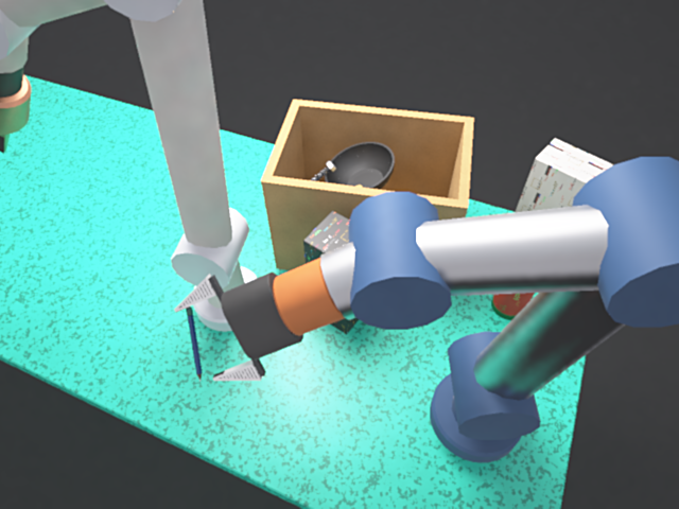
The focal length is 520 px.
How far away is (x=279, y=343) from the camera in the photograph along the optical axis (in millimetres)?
561

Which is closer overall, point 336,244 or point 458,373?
point 458,373

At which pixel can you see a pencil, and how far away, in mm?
(194, 341), 593 mm

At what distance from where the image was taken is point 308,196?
2.554 ft

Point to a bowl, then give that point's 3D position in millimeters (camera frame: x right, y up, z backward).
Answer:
[363,165], at (40, 152, -901)

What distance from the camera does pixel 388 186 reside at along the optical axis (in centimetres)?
99.1

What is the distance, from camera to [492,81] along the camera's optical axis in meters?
2.378

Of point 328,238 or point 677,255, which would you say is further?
point 328,238

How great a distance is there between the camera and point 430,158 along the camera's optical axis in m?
0.920

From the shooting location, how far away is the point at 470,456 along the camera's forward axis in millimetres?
722

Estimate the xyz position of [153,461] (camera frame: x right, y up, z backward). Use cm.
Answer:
(-49.4, -55.0, -137.0)

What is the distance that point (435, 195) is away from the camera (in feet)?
3.240

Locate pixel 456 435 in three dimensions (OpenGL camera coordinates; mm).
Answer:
(161, -248, -728)

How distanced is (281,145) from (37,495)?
1160mm

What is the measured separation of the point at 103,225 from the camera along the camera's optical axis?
3.325ft

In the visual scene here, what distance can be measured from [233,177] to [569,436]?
2.511 ft

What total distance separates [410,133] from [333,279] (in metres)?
0.444

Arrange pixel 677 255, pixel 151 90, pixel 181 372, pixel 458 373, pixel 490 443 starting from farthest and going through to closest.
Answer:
1. pixel 181 372
2. pixel 490 443
3. pixel 458 373
4. pixel 151 90
5. pixel 677 255

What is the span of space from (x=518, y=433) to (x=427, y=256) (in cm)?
31.9
